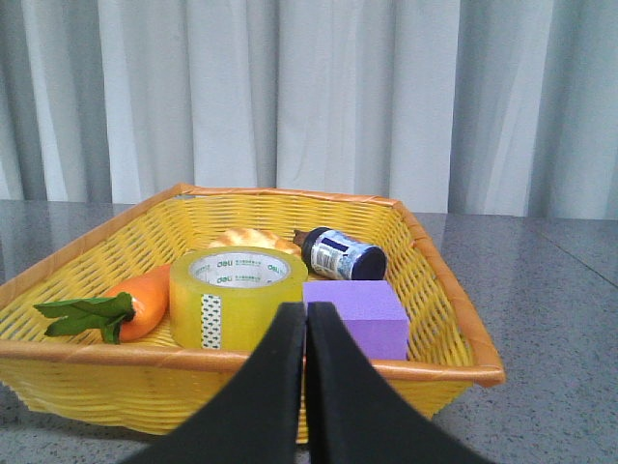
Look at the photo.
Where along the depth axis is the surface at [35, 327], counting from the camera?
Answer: about 300 mm
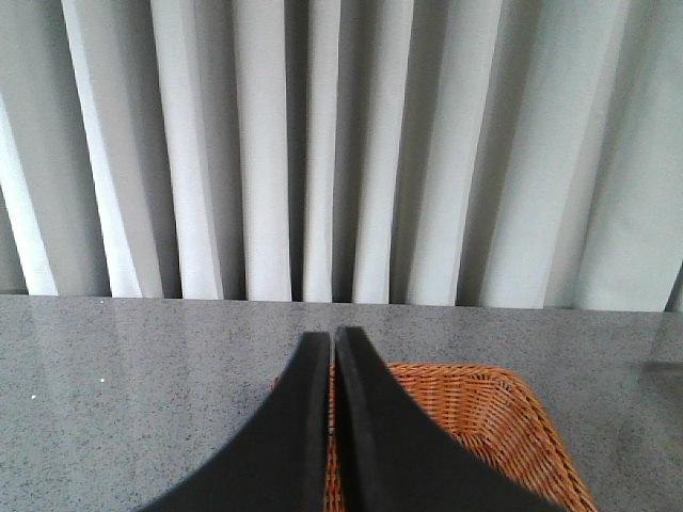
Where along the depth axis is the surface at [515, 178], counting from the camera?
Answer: about 667 mm
